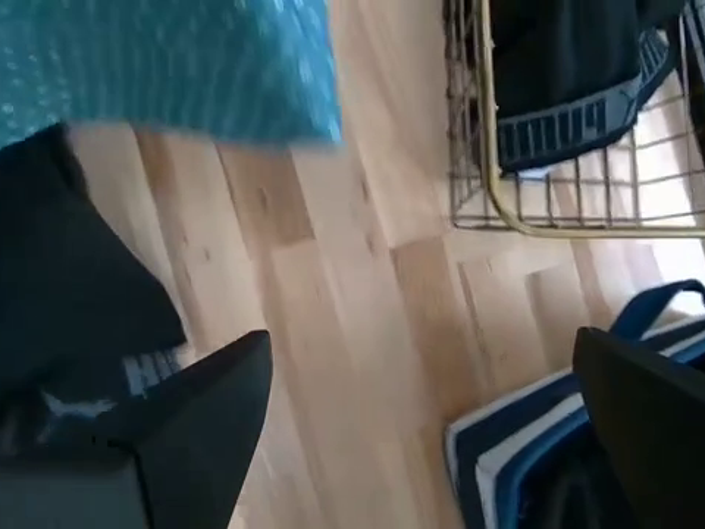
Please report the distance between the lens and the spot at <586, 168>.
[a] 165.1 cm
[b] 76.1 cm
[c] 358.5 cm
[d] 35.0 cm

d

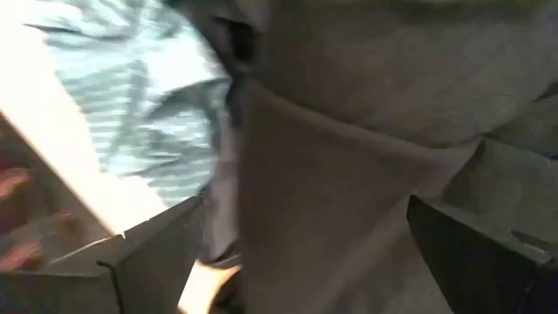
Please report the distance between the lens and the spot at <76, 215>.
[a] 47.5 cm
[b] 191.4 cm
[c] 23.6 cm
[d] 95.3 cm

c

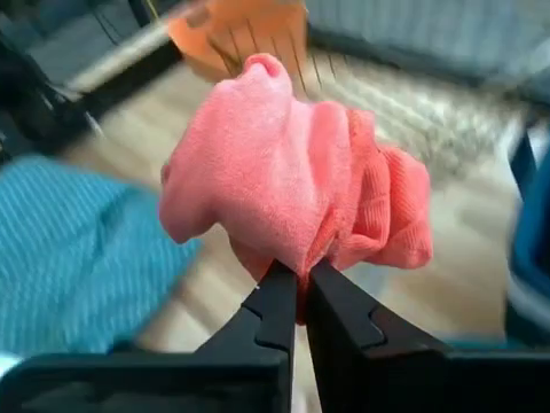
Please report the distance between the lens and the spot at <22, 308>.
[a] 30.8 cm
[b] 17.5 cm
[c] 54.0 cm

a

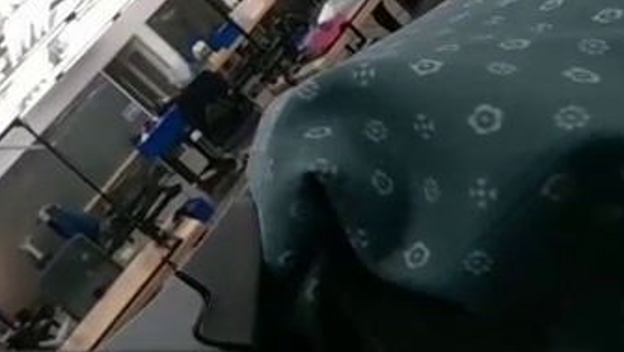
Please report the distance between the lens and the spot at <379, 267>.
[a] 3.2 cm
[b] 12.6 cm
[c] 7.9 cm
[d] 5.0 cm

c

